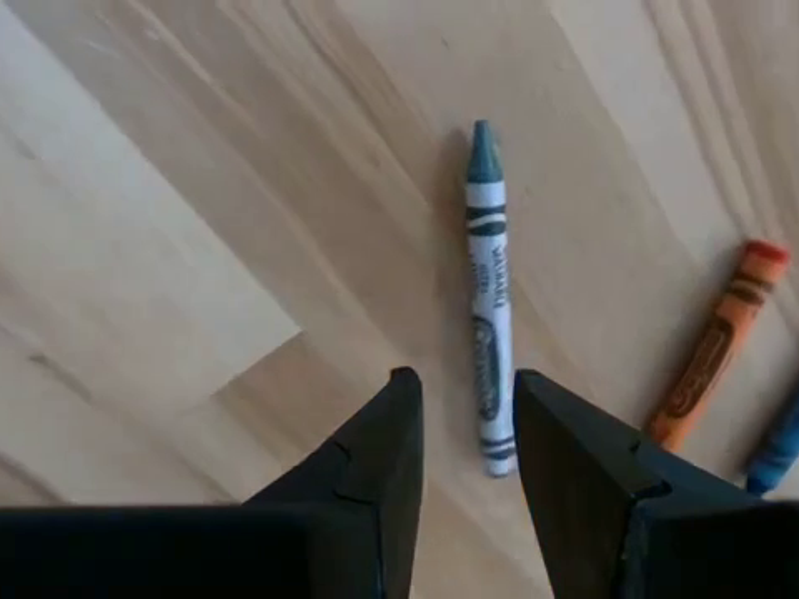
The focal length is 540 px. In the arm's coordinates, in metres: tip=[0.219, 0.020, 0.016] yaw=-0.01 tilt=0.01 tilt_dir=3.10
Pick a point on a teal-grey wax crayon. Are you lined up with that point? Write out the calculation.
Teal-grey wax crayon: at (488, 295)
Going straight down, the gripper lands at: (468, 334)
Offset right in the image ≈ 0.004 m
Offset up in the image ≈ 0.011 m
Image right, in the arm's axes = (cos(yaw), sin(yaw)) = (cos(-0.01), sin(-0.01)) = (1.000, -0.010)
Image up, in the arm's axes = (-sin(yaw), cos(yaw)) = (0.010, 1.000)
Move = offset right * image right + offset up * image up = 0.004 * (1.000, -0.010) + 0.011 * (0.010, 1.000) = (0.004, 0.011) m
Goal = tip + move = (0.219, 0.020) + (0.004, 0.011) = (0.223, 0.031) m
Distance to move = sqrt(0.004^2 + 0.011^2) = 0.012 m
Lined up (within 0.02 m)? 0.012 < 0.02, so yes
